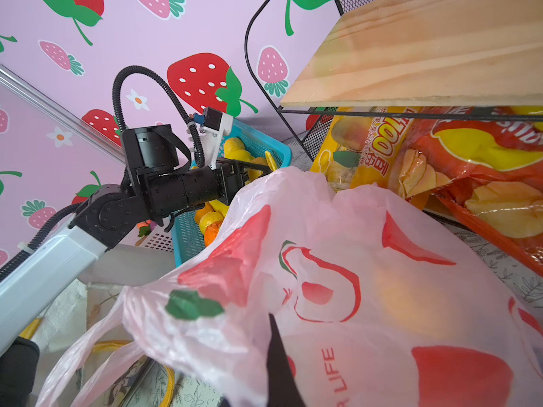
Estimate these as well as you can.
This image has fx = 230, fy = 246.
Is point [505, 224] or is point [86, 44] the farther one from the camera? point [86, 44]
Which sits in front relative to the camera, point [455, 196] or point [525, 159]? point [525, 159]
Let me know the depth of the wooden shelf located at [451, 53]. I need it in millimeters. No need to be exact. 165
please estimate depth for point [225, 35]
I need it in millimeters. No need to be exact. 433
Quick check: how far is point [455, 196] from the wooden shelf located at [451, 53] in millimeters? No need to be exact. 100
